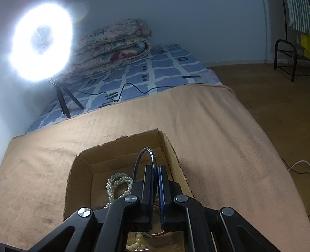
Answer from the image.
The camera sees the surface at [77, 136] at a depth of 41 centimeters.
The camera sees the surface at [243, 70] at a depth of 130 centimeters.
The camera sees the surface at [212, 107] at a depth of 37 centimeters.
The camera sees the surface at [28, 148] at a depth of 43 centimeters.
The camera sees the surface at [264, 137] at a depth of 27 centimeters.
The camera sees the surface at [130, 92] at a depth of 58 centimeters.
